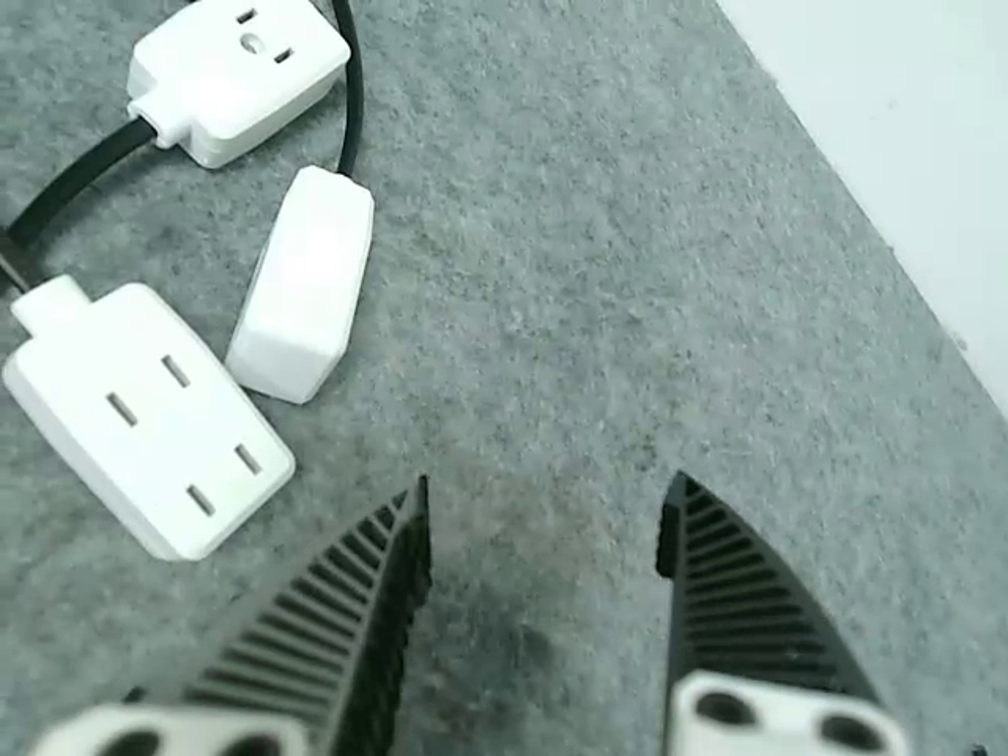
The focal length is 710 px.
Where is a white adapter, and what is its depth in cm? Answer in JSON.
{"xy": [303, 282], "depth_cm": 15.1}
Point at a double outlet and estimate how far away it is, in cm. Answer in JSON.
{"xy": [148, 419], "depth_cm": 13.2}
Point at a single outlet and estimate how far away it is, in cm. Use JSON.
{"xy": [235, 71], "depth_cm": 17.0}
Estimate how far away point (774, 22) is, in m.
0.39
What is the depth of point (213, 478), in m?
0.14
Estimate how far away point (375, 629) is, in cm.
9.2
